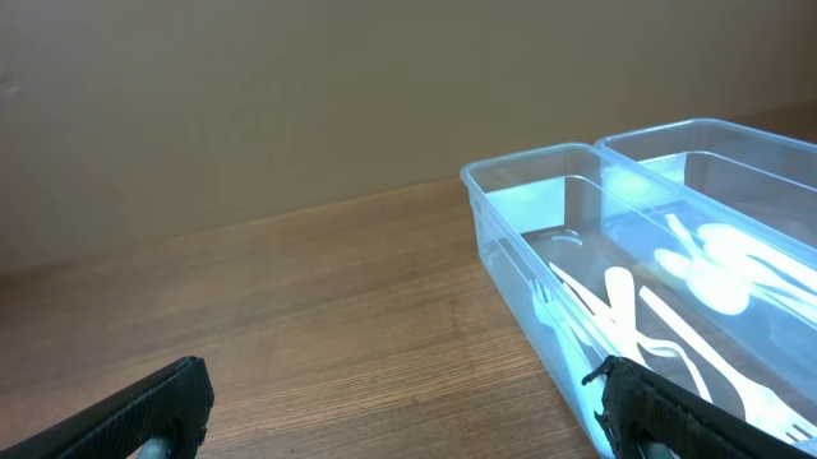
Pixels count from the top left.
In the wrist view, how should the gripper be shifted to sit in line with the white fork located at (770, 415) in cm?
right: 21.9 cm, then down: 13.8 cm
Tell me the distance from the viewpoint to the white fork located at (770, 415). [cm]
about 24.9 cm
